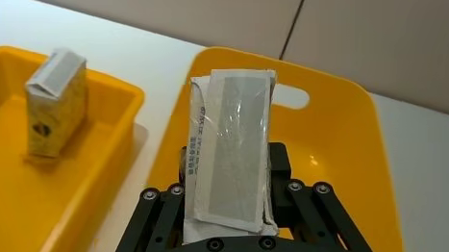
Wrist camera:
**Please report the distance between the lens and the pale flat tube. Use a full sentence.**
Measured from the camera, the pale flat tube is 14.7 cm away.

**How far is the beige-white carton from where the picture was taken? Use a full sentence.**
The z-distance from the camera to the beige-white carton is 34.7 cm.

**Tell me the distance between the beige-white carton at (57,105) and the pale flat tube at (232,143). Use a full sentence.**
Going straight from the beige-white carton to the pale flat tube covers 25.3 cm.

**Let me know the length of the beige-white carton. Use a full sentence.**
The object referred to as the beige-white carton is roughly 11.5 cm long.

